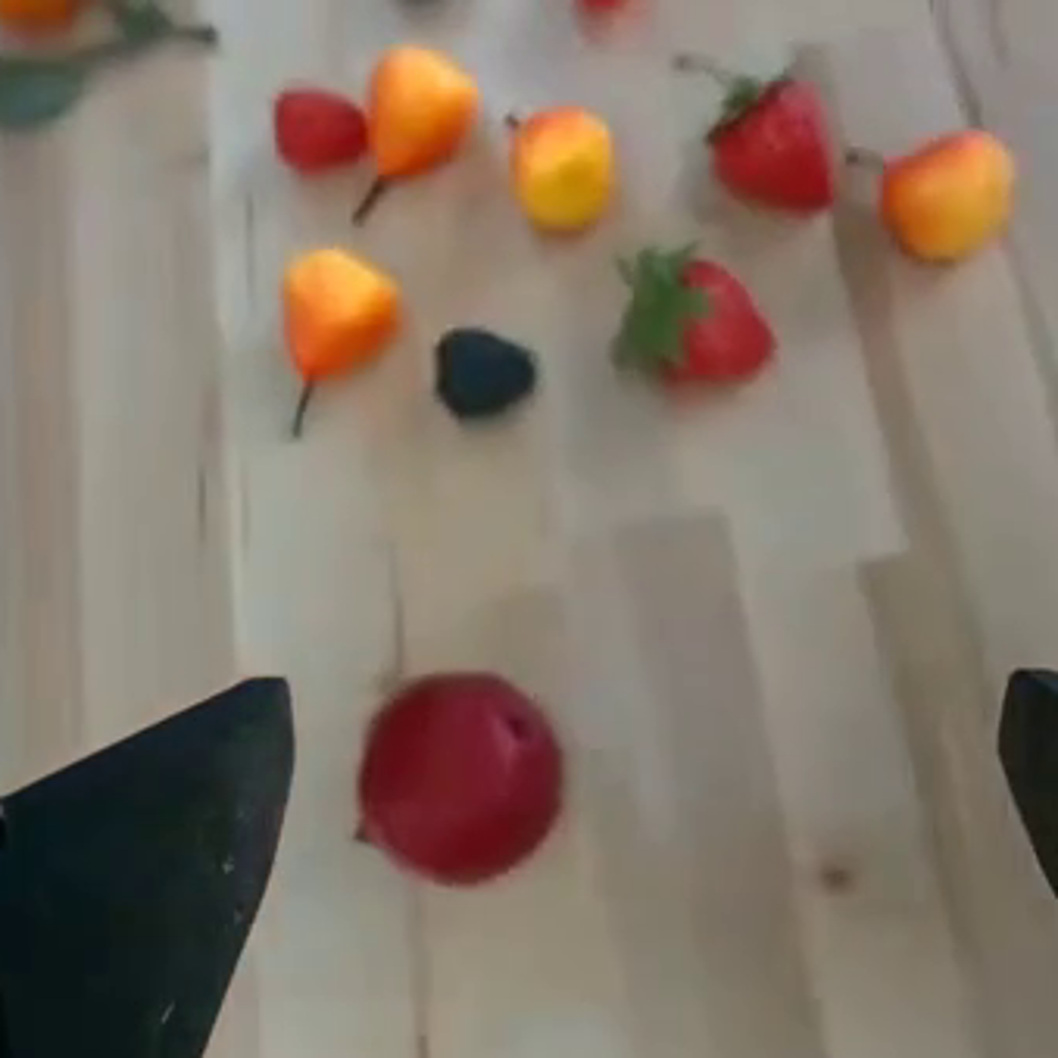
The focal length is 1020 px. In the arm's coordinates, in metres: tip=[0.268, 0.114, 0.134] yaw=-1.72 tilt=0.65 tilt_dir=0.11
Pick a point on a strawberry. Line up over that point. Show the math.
Strawberry: pixel (691, 329)
Going straight down, the gripper lands at: (736, 786)
Offset right in the image ≈ -0.006 m
Offset up in the image ≈ 0.107 m
Image right, in the arm's axes = (cos(yaw), sin(yaw)) = (cos(-1.72), sin(-1.72)) = (-0.149, -0.989)
Image up, in the arm's axes = (-sin(yaw), cos(yaw)) = (0.989, -0.149)
Move = offset right × image right + offset up × image up = -0.006 × (-0.149, -0.989) + 0.107 × (0.989, -0.149) = (0.107, -0.010) m
Target = tip + move = (0.268, 0.114) + (0.107, -0.010) = (0.375, 0.104) m
Length of the move = √(0.107² + (-0.010)²) = 0.107 m
Lined up to begin with (within 0.02 m)? 0.107 ≥ 0.02, so no
